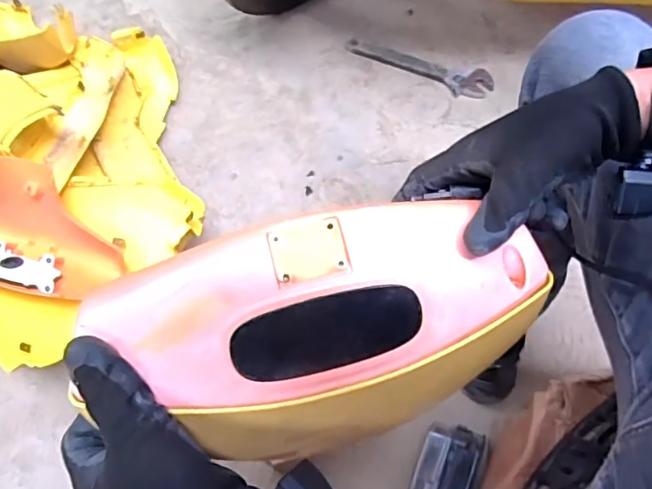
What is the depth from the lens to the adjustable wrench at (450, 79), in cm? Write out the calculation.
Edge pixels: (348, 50), (494, 85)
Actual size across the view ~ 30.1 cm
Size in pixels = sqrt((494 - 348)**2 + (85 - 50)**2) = 150 px
Focal length ~ 520 px
Distance = focal length * actual size / size in pixels = 520 * 30.1 / 150 = 104.3 cm
